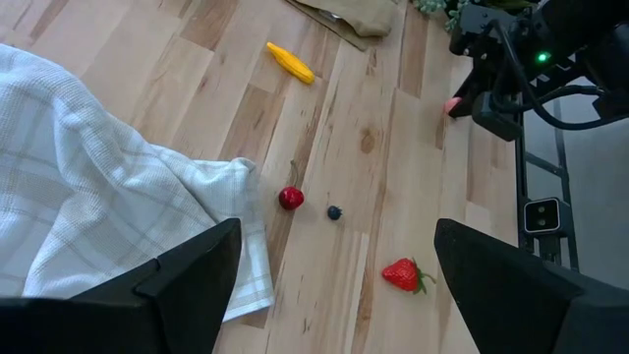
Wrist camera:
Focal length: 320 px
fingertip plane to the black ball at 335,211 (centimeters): 20.0
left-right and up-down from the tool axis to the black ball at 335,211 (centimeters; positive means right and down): 0.9, 8.7
